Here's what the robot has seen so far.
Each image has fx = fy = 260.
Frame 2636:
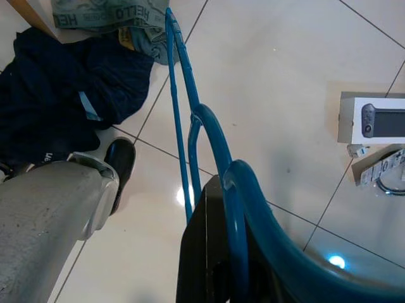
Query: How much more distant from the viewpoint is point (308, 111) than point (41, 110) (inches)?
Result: That's about 7.5 inches.
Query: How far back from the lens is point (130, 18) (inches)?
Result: Looks like 22.0 inches.
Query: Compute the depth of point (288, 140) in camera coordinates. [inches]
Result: 28.2 inches from the camera.
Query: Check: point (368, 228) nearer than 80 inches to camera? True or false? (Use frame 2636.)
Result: True
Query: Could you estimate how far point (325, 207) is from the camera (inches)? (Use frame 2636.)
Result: Looks like 30.2 inches.
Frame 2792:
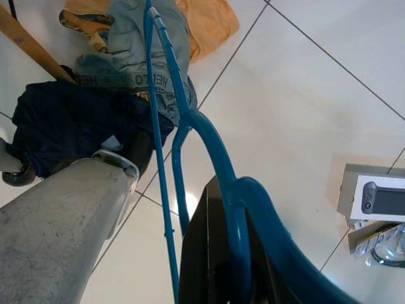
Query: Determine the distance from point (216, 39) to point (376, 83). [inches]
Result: Roughly 18.7 inches in a straight line.
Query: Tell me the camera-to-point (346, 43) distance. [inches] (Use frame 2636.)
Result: The depth is 28.0 inches.
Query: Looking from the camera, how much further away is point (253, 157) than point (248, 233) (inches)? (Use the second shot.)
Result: It's 24.4 inches deeper.
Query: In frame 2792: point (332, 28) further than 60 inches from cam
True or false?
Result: False
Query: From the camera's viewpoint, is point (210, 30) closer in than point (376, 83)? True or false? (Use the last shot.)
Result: True
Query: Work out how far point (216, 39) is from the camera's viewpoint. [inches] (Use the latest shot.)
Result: Its depth is about 24.5 inches.
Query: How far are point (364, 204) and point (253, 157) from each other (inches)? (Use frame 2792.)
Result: They're about 13.2 inches apart.
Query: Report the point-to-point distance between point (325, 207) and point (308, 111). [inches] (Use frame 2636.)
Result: Around 11.8 inches.
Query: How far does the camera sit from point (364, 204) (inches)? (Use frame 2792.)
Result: About 27.6 inches from the camera.
